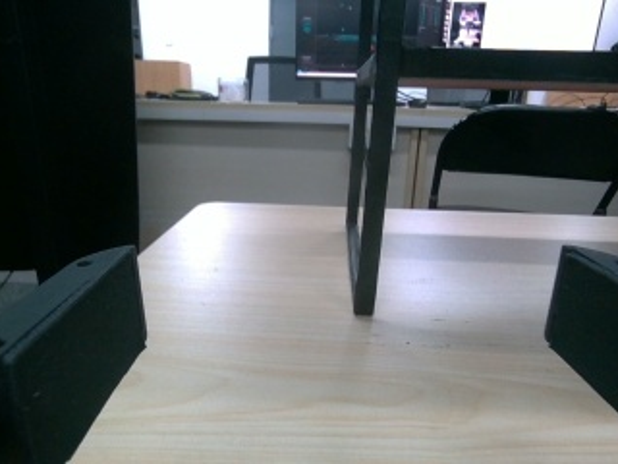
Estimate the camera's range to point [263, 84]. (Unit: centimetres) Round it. I'd say 222 cm.
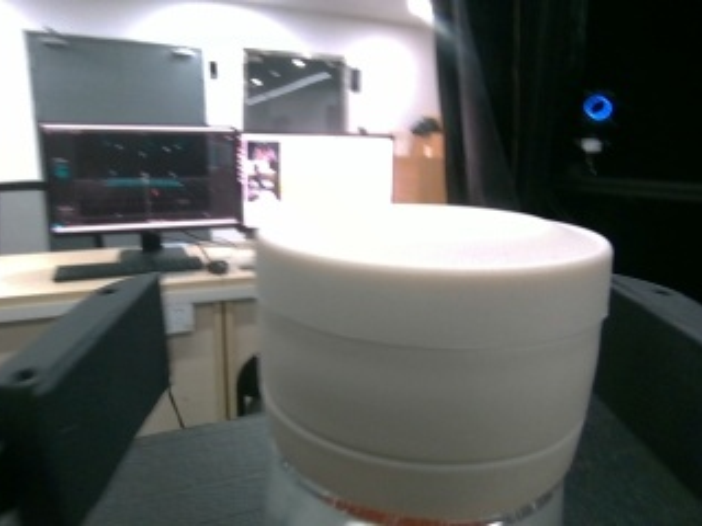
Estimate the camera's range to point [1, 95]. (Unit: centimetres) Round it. I'd say 293 cm.
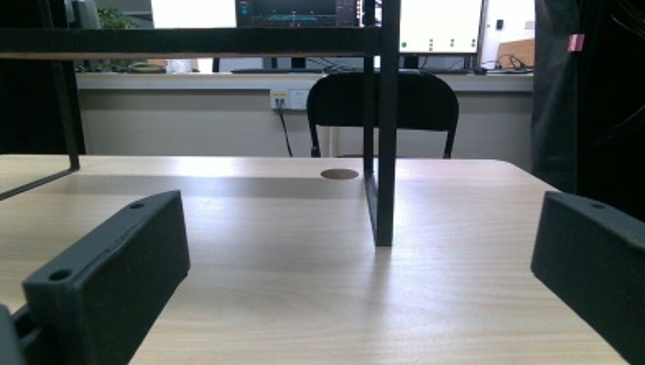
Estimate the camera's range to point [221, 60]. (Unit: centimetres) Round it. I'd say 224 cm.
